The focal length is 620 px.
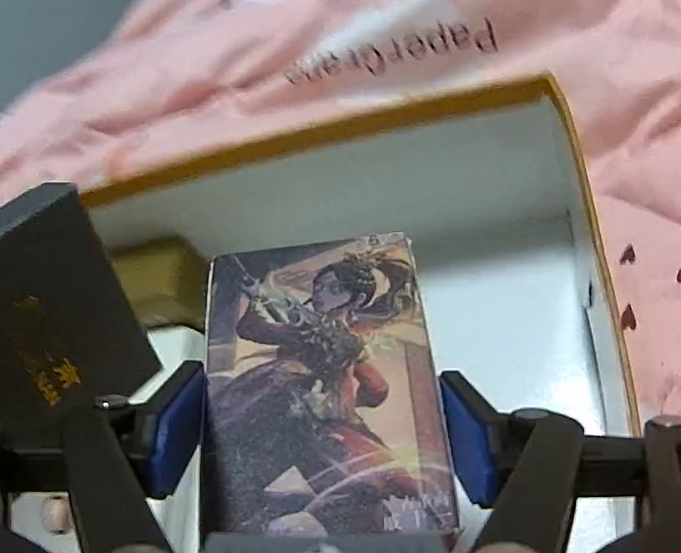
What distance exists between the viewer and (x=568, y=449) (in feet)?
0.288

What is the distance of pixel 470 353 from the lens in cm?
33.8

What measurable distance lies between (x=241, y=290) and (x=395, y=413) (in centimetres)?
5.1

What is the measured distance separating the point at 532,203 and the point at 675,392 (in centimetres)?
13.9

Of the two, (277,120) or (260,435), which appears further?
(277,120)

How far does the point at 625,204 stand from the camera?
1.127 feet

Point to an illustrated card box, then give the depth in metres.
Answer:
(327,380), 0.137 metres

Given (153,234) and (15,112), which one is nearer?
(153,234)

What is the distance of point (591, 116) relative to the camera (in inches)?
15.07

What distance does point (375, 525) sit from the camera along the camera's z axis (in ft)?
0.376

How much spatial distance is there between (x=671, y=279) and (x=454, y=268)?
12.9 cm

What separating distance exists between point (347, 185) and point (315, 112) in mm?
169

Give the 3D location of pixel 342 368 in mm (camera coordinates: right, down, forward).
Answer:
(0, 21, 139)

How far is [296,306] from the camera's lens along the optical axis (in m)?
0.152

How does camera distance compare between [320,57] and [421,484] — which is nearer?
[421,484]

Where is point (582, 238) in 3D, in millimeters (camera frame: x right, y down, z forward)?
(123, -18, 300)

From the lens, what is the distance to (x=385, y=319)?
147mm

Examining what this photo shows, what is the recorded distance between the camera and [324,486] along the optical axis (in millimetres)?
120
